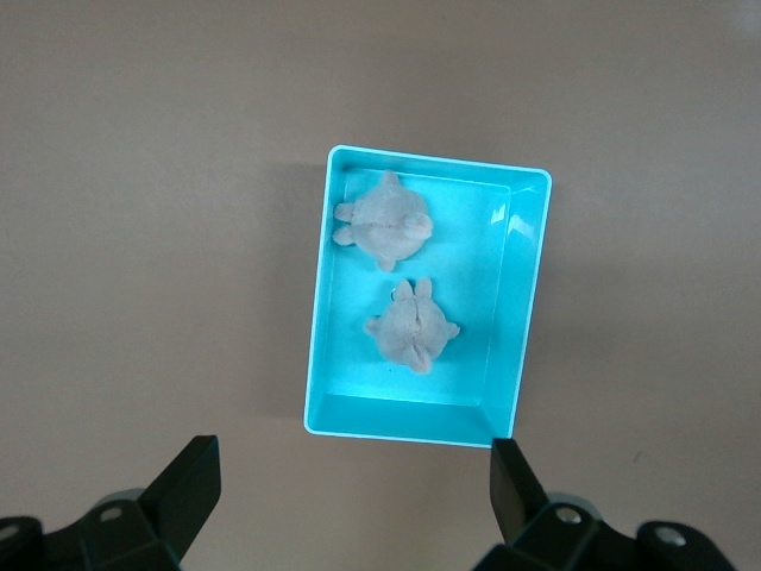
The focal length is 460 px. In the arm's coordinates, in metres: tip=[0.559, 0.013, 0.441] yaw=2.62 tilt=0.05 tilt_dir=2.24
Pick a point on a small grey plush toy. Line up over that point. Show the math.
Small grey plush toy: pixel (413, 332)
Spot straight below the gripper: (359, 301)
Error right in the image ≈ 0.063 m
Error up in the image ≈ -0.029 m
Image right, in the arm's axes = (cos(yaw), sin(yaw)) = (cos(2.62), sin(2.62)) = (-0.867, 0.498)
Image up, in the arm's axes = (-sin(yaw), cos(yaw)) = (-0.498, -0.867)
Move = error right * image right + error up * image up = 0.063 * (-0.867, 0.498) + (-0.029) * (-0.498, -0.867) = (-0.040, 0.057) m
Goal = tip + move = (0.559, 0.013) + (-0.040, 0.057) = (0.519, 0.070) m
Length of the move = sqrt((-0.040)^2 + 0.057^2) = 0.070 m
Already lined up (within 0.02 m)? 0.070 >= 0.02, so no
